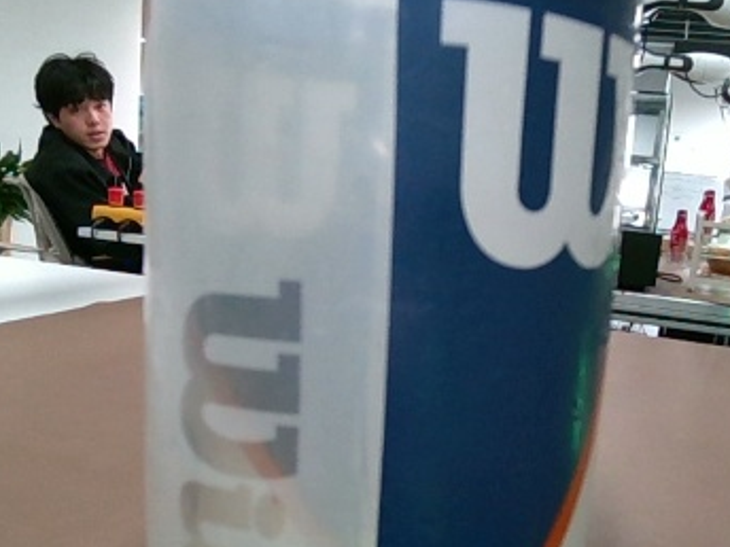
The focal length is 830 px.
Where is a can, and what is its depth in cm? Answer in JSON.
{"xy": [391, 26], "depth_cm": 8.1}
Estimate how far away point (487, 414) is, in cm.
9.1
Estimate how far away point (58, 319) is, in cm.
86.2
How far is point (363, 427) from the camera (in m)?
0.088
